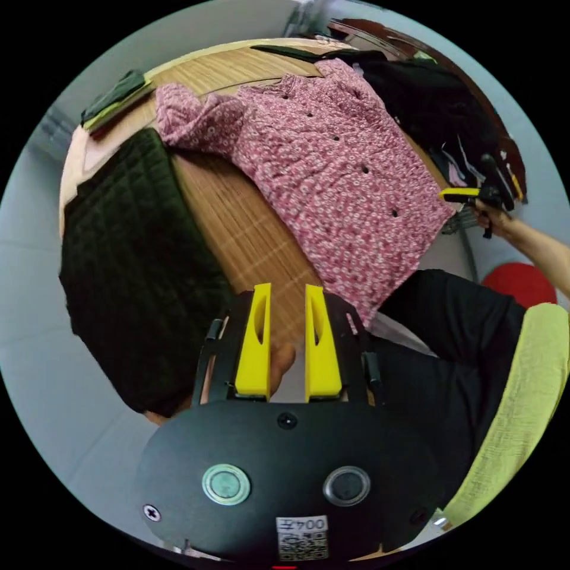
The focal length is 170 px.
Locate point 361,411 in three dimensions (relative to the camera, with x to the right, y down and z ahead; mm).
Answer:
(27, 43, 47)

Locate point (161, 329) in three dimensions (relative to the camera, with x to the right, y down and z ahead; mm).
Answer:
(-196, 60, 217)

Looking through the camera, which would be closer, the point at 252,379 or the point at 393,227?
the point at 252,379

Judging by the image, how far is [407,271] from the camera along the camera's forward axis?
300 mm

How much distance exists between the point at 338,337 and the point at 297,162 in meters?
0.320

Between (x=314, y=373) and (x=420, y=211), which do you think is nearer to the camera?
(x=314, y=373)

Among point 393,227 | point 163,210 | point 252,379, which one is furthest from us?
point 393,227

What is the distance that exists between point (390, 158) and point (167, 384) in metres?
0.687

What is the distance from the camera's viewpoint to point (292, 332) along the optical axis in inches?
11.67

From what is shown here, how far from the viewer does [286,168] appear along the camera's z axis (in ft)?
0.847

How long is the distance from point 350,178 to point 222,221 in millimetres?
264

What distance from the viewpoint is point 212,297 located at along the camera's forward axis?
0.240m

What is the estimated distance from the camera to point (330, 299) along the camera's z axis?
106mm

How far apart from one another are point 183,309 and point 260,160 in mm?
293

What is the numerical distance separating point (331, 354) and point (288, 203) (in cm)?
26.6

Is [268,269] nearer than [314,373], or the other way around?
[314,373]

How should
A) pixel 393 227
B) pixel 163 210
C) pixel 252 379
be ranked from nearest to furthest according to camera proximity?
1. pixel 252 379
2. pixel 163 210
3. pixel 393 227

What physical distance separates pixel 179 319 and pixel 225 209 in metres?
0.205

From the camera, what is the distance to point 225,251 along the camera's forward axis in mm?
274

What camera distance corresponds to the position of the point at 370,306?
29.5 centimetres

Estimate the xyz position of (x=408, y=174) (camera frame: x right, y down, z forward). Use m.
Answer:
(0.326, -0.310, 0.312)

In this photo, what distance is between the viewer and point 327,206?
277 millimetres

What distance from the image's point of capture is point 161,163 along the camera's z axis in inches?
8.17
